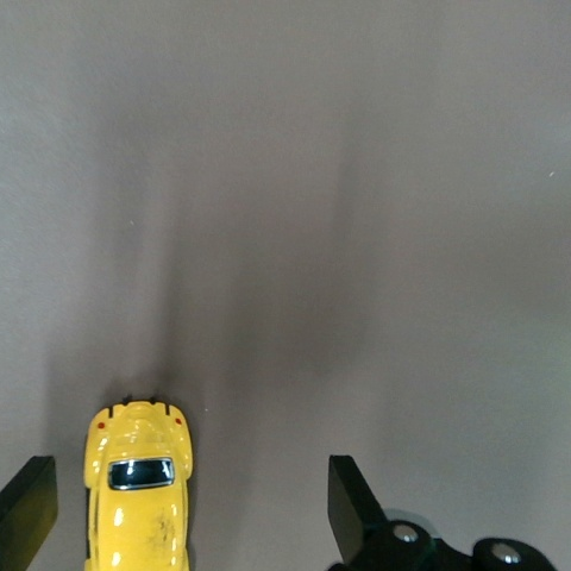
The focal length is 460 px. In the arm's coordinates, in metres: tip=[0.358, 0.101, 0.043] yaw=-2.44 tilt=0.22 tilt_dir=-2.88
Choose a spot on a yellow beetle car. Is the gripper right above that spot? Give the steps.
Yellow beetle car: at (138, 455)
Where the gripper would land: (180, 414)
Offset right in the picture: about -0.019 m
Offset up in the picture: about -0.007 m
Picture right, in the arm's axes = (cos(yaw), sin(yaw)) = (cos(-2.44), sin(-2.44)) = (-0.764, -0.645)
Picture up, in the arm's axes = (-sin(yaw), cos(yaw)) = (0.645, -0.764)
Move = offset right * picture right + offset up * picture up = -0.019 * (-0.764, -0.645) + (-0.007) * (0.645, -0.764) = (0.010, 0.018) m
Target = tip + move = (0.358, 0.101) + (0.010, 0.018) = (0.368, 0.119) m
Length of the move = sqrt(0.010^2 + 0.018^2) = 0.021 m
Lined up (within 0.02 m)? 0.021 >= 0.02, so no
